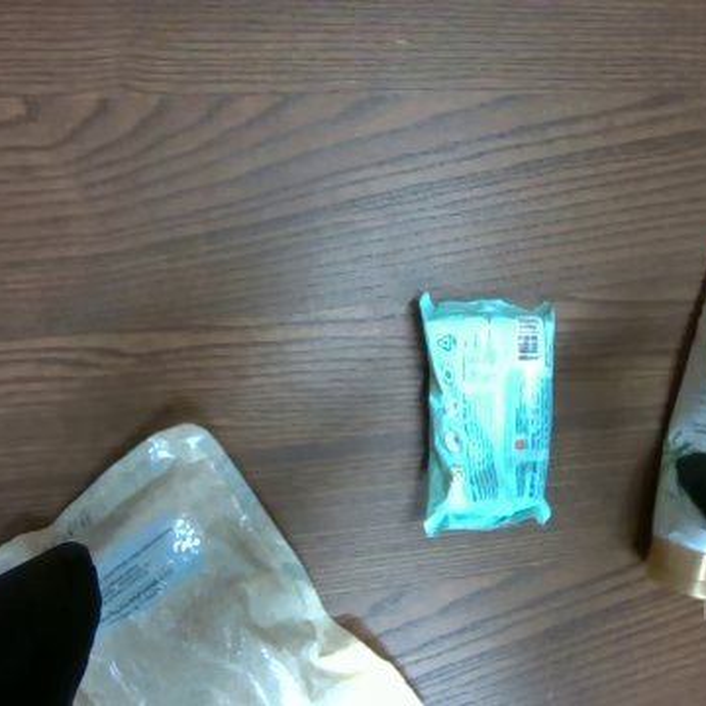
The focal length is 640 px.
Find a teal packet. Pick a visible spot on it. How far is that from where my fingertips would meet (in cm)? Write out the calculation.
Where the fingertips would meet: at (415, 580), depth ≈ 9.5 cm
Teal packet: at (489, 340), depth ≈ 34.8 cm
Forward = object depth − fingertip depth = 34.8 − 9.5 = 25.3 cm
Right of the fingertips ≈ 3.8 cm
Down from the fingertips ≈ -4.2 cm
Distance = √(forward² + right² + down²) = √(25.3² + 3.8² + (-4.2)²) = 25.9 cm
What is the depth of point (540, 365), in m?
0.355
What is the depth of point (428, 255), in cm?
36.5
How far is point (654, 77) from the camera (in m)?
0.391
